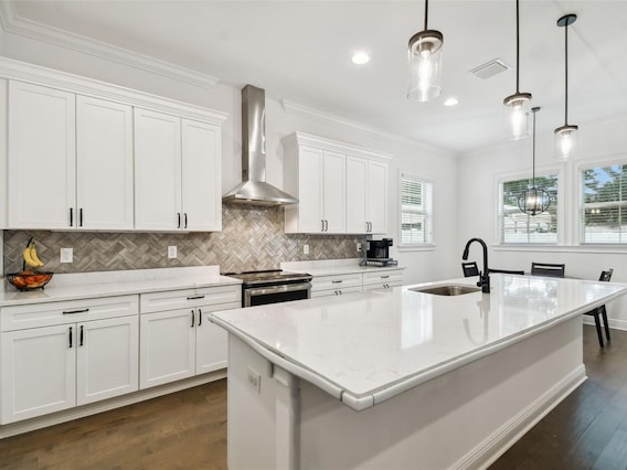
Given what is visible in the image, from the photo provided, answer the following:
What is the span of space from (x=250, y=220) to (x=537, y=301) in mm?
2876

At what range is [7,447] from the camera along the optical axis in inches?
84.8

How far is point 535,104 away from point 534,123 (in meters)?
0.78

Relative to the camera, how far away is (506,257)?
19.2 ft

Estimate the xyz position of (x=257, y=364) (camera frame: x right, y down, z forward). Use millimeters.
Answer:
(-235, 550, 1431)

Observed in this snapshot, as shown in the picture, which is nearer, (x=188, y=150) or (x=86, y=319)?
(x=86, y=319)

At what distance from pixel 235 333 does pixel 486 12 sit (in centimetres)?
285

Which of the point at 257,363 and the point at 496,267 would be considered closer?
the point at 257,363

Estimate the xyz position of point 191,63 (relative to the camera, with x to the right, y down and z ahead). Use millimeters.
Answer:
(-1184, -1670, 3294)

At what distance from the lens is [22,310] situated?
223cm

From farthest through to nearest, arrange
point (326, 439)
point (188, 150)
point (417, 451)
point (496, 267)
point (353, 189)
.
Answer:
point (496, 267) → point (353, 189) → point (188, 150) → point (417, 451) → point (326, 439)

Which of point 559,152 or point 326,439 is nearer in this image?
point 326,439

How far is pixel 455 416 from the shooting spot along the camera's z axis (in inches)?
66.6

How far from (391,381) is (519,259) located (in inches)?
228

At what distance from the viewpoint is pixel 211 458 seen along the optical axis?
2003 mm

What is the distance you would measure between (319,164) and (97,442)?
10.7 feet

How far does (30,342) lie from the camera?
2252 mm

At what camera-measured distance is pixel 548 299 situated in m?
2.05

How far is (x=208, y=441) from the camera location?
2.17m

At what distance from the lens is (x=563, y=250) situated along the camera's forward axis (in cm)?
513

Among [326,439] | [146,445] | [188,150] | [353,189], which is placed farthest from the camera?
[353,189]

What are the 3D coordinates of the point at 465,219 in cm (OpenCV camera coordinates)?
(297, -31, 649)

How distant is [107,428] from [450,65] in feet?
13.7
